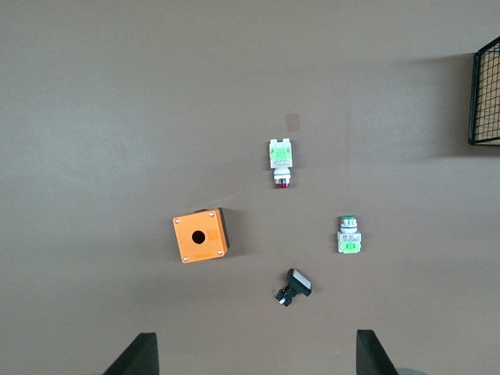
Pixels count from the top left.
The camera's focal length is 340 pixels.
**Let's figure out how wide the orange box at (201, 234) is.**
About 0.080 m

